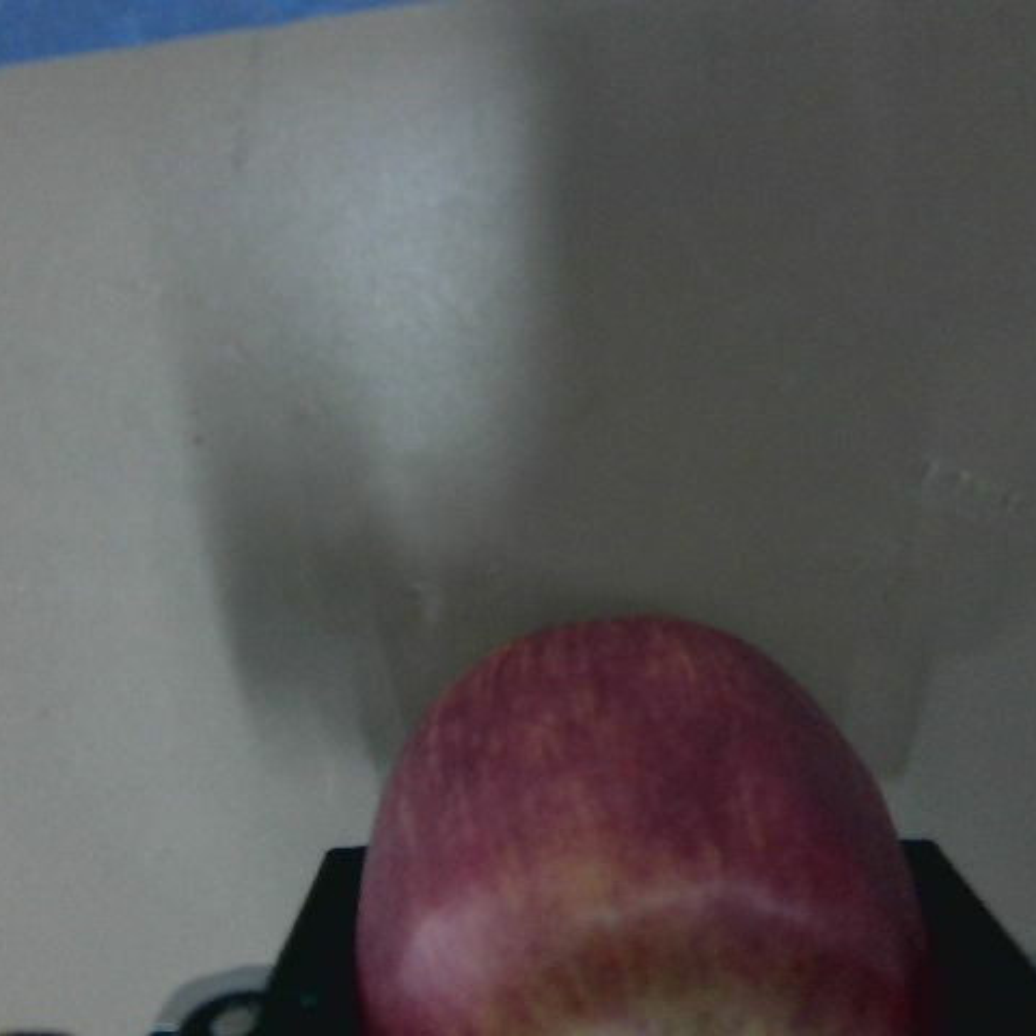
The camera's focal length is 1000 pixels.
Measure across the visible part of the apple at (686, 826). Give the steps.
Physical size ≈ 6.3 cm
Endpoints: (374, 826), (892, 826)
Size in the image = 892 − 374 = 518 px
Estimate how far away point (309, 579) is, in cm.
14.9
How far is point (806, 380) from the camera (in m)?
0.135
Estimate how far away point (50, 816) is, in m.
0.168
